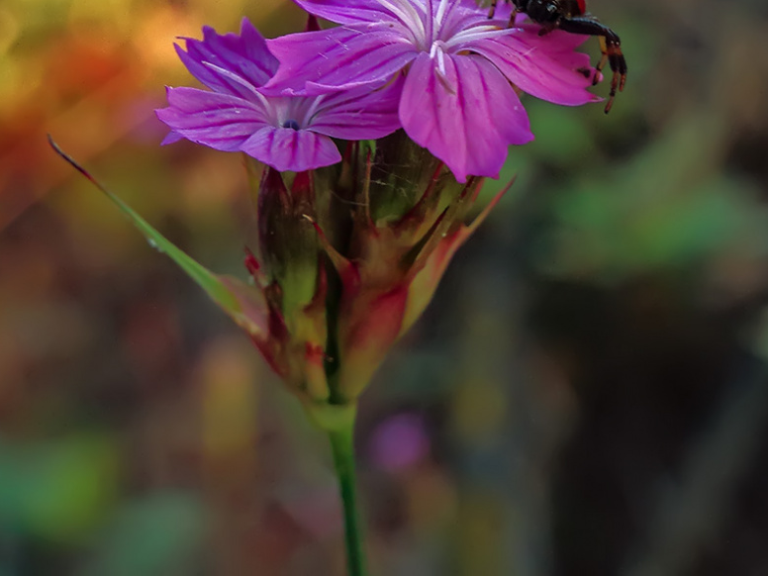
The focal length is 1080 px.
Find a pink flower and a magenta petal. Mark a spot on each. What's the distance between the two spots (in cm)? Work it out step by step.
Pink flower: pixel (432, 61), depth ≈ 6.4 cm
Magenta petal: pixel (338, 58), depth ≈ 6.3 cm
Difference across the image ≈ 0.6 cm
Depth difference = 6.4 − 6.3 = 0.1 cm
Total distance = √(difference across the image² + depth difference²) = √(0.6² + 0.1²) = 0.6 cm
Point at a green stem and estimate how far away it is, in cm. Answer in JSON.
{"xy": [348, 497], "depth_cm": 6.9}
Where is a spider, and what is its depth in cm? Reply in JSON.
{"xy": [548, 4], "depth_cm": 6.9}
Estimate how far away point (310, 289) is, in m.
0.069
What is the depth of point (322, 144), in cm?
6.2
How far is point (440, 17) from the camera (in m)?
0.070
